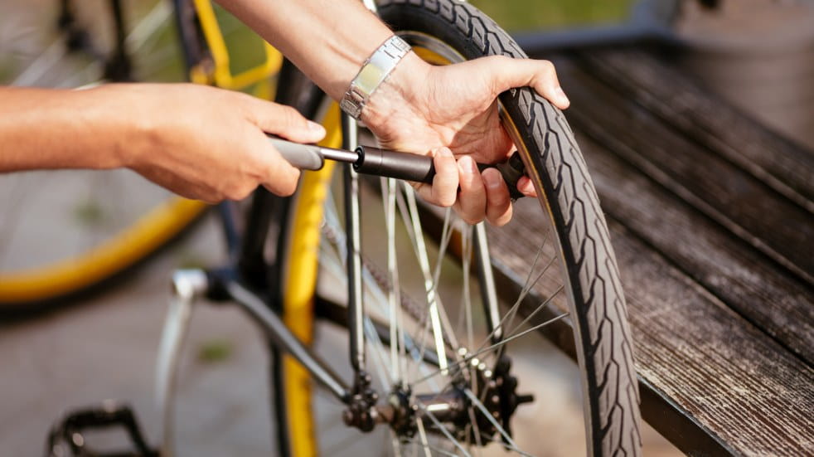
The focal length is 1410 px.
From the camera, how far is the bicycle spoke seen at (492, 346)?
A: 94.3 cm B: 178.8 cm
A
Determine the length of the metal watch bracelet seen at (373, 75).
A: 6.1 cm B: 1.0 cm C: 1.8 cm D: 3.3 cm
A
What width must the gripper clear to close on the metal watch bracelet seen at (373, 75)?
1.8 cm
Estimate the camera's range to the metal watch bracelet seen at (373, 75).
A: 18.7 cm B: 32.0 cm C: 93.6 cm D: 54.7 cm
C
